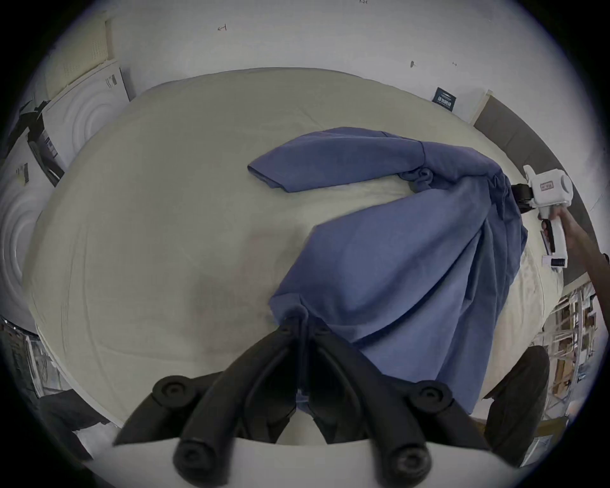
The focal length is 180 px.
Query: Which is nearer in depth, the spot at (202, 204) or the spot at (189, 148)?
Result: spot at (202, 204)
Query: closer to camera: the spot at (255, 229) or the spot at (240, 138)?
Result: spot at (255, 229)
Query: What distance is the spot at (319, 194) from the camera at? Measure in mm. Just the number.
Result: 174
Query: the depth at the spot at (169, 153)? Measure in mm. Just the number.
Result: 191
